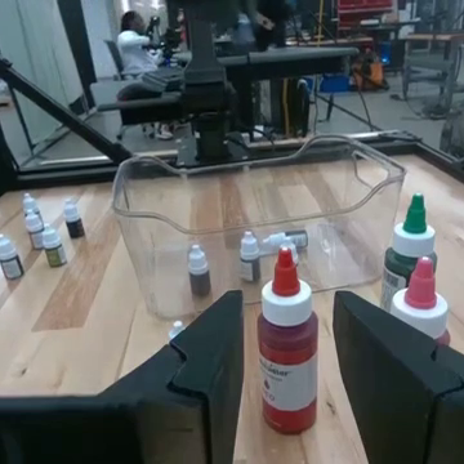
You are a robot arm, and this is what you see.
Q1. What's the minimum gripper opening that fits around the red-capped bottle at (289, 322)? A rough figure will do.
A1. around 3 cm

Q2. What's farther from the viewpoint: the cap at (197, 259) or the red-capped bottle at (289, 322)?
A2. the cap

